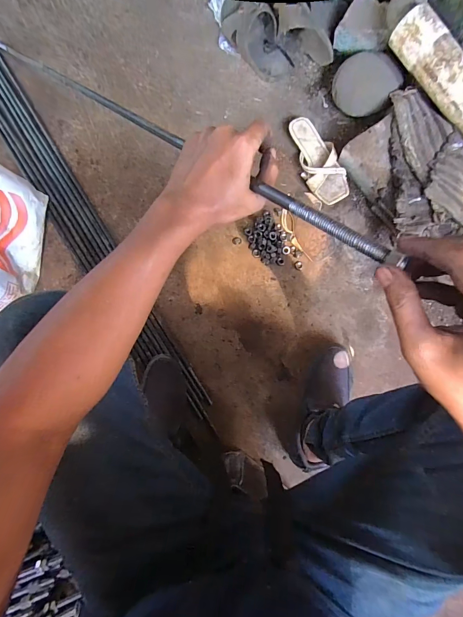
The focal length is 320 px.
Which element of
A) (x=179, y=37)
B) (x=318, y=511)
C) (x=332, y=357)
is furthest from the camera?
(x=179, y=37)

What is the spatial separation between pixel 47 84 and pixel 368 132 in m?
0.83

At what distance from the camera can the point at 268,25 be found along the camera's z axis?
0.86m

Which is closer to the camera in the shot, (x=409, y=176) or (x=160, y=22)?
(x=409, y=176)

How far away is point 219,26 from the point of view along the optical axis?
2.951 ft

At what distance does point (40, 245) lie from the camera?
2.523 ft

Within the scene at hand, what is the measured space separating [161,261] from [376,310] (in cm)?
62.0

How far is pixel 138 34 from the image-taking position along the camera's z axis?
90.1 cm

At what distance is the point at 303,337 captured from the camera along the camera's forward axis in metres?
0.75

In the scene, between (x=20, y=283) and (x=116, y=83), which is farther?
(x=116, y=83)

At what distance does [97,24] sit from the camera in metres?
0.90

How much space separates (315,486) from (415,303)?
0.34m

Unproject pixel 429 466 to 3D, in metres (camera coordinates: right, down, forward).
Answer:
(0.211, 0.168, 0.341)

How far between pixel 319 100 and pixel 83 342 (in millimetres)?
910

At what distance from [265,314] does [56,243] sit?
53.6 cm

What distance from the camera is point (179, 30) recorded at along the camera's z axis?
0.90m

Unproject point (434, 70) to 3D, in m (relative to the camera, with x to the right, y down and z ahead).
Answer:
(0.448, -0.524, 0.714)

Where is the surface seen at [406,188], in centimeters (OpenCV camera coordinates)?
(38.2, -26.0, 70.6)

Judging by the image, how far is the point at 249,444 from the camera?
0.71m

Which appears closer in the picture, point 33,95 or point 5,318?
point 5,318

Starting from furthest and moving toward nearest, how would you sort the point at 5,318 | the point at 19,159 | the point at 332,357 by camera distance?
the point at 19,159 > the point at 332,357 > the point at 5,318

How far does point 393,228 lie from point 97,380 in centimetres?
73.9

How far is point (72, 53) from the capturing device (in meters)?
0.88
